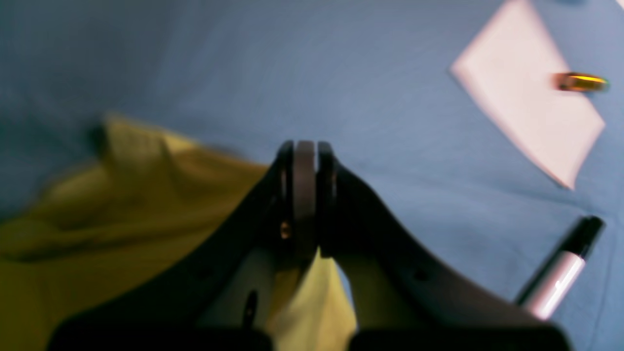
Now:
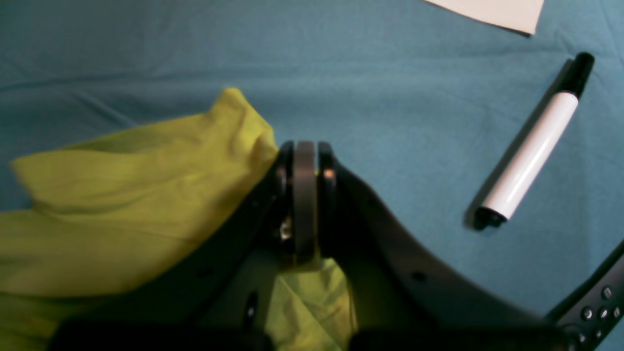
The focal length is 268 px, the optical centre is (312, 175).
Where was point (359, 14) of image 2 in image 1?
[441, 114]
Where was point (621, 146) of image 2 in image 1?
[588, 298]
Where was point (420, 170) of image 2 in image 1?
hidden
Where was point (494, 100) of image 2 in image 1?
[524, 242]
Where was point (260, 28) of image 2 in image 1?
[332, 91]
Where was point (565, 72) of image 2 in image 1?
[574, 231]
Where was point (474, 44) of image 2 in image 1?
[526, 182]
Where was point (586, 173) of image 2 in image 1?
[561, 318]
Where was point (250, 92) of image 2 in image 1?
hidden
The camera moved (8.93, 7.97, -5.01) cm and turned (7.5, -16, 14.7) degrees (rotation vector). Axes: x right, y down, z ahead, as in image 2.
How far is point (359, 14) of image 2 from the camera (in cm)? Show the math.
Match in image 1: (441, 114)
Lens distortion: small
Without the rotation = (441, 114) rotated by (-7.5, 16, -14.7) degrees = (523, 96)
Parallax in x = 523 - 359 = 164 px
Pixels from centre = 523 - 312 = 211 px
Depth = (focal length * move right - pixels from centre * move ahead) / parallax = (268 * 8.93 - 211 * (-5.01)) / 164 = (2393.24 - (-1057.11)) / 164 = 3450.35 / 164 = 21.0 cm
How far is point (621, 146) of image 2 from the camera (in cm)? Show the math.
Match in image 1: (588, 298)
Lens distortion: too large to triangulate
Estimated depth ~ 18.7 cm
